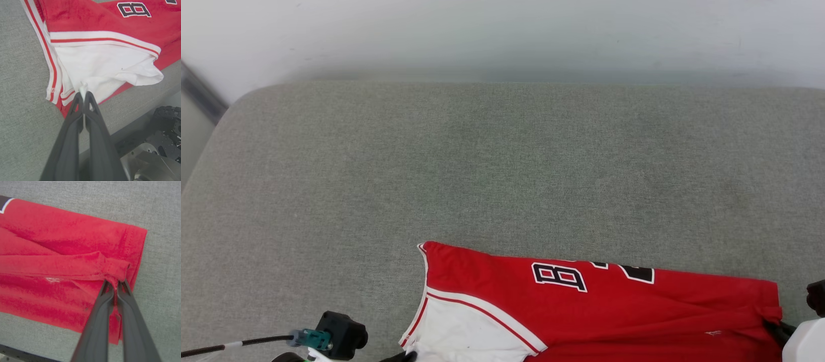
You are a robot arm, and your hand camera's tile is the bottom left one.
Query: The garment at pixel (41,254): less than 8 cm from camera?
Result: No.
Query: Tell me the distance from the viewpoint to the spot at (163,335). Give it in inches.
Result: Around 4.8 in.
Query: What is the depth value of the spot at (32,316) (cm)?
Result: Around 14.9 cm.
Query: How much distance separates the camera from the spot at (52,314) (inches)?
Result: Around 5.6 in.
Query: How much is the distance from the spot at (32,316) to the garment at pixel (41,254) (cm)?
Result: Around 7.0 cm.
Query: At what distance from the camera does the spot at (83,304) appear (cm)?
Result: Around 13.4 cm.
